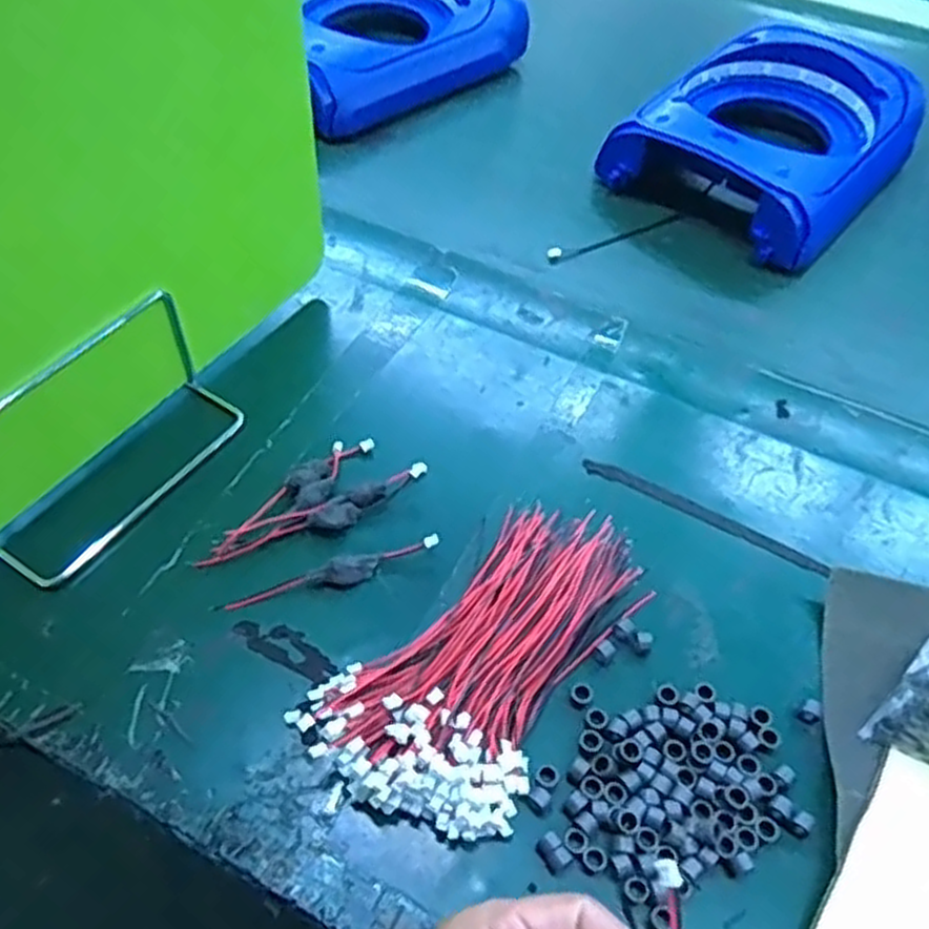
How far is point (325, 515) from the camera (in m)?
0.444
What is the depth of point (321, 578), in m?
0.423
